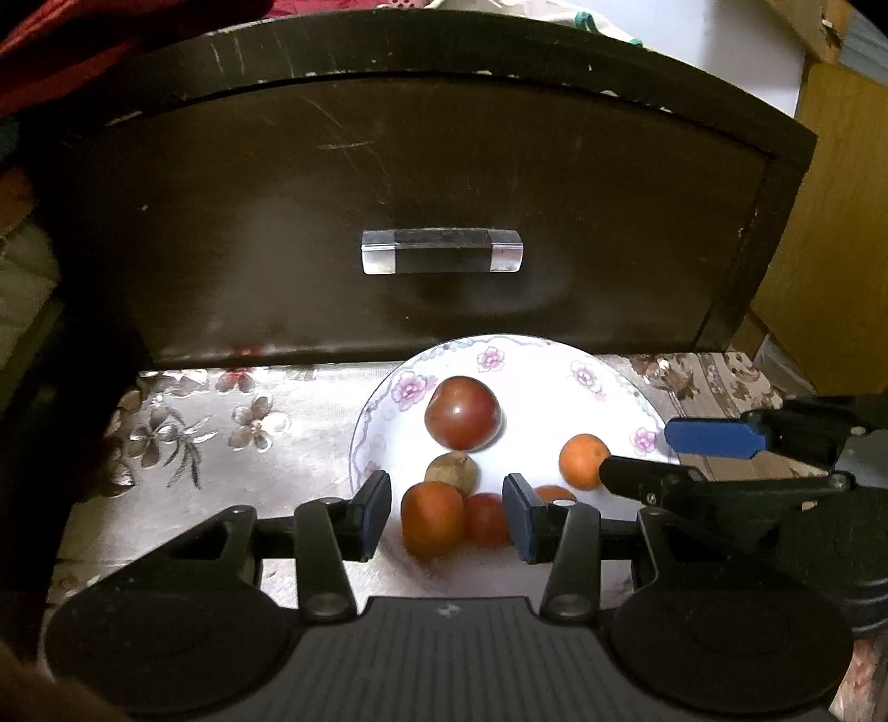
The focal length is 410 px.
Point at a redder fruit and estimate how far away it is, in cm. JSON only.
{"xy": [485, 519], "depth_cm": 18.4}
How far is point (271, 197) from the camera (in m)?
0.196
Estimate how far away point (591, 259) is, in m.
0.247
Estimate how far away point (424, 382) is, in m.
0.253
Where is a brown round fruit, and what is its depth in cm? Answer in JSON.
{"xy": [451, 470], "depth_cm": 20.4}
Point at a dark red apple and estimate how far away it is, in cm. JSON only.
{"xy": [462, 412], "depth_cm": 21.8}
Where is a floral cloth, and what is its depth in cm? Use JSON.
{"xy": [221, 434], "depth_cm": 24.0}
